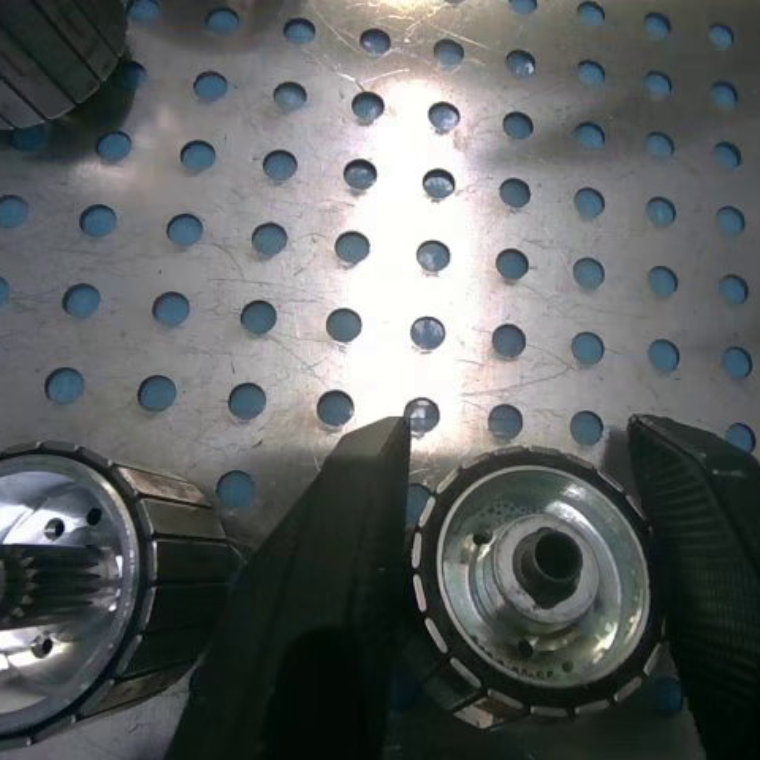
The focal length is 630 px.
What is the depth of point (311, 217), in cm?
11.7
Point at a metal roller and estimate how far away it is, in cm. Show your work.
Pixel: (92, 562)
Endpoints: (91, 453), (91, 716)
Apparent size = 716 - 453 = 263 px
Actual size ~ 3.2 cm
Depth = focal length * actual size / apparent size = 630 * 3.2 / 263 = 7.7 cm
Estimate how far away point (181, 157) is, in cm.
11.7
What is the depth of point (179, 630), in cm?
8.5
